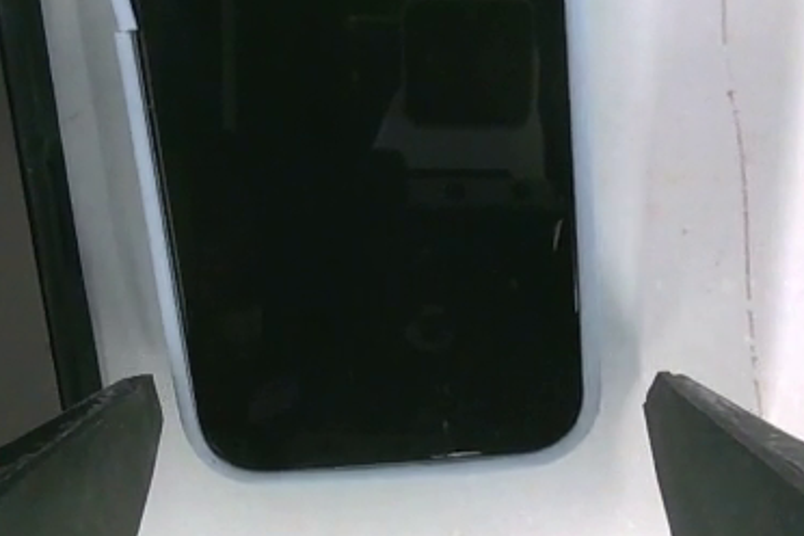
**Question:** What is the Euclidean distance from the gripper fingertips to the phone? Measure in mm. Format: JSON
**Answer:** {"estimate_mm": 46}

